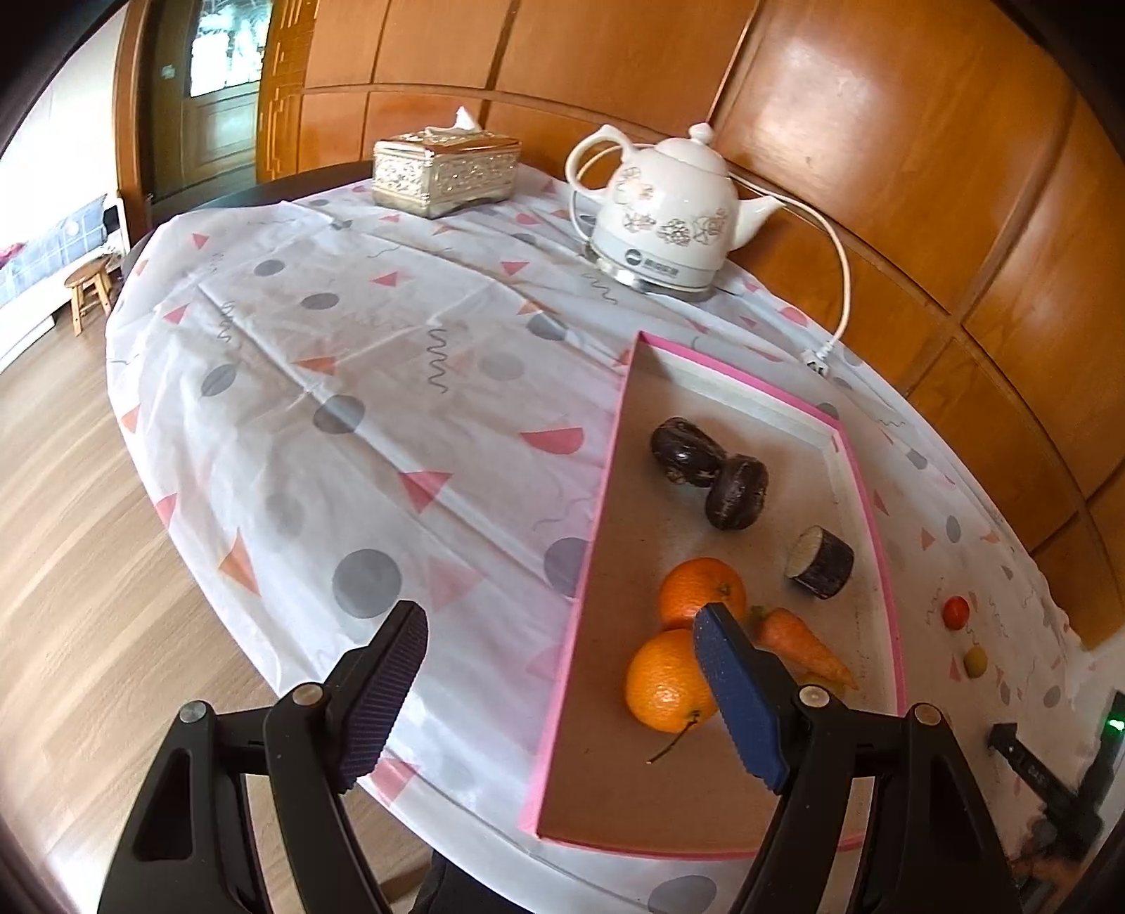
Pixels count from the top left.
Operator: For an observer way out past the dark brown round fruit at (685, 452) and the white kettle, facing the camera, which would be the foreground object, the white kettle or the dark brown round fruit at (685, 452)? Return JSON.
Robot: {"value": "the white kettle"}
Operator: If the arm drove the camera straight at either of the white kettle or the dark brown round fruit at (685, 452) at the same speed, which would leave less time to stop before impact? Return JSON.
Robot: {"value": "the dark brown round fruit"}
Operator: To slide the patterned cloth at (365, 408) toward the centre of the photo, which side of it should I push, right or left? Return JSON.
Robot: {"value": "left"}
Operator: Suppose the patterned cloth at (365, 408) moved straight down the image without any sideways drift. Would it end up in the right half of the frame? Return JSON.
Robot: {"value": "no"}
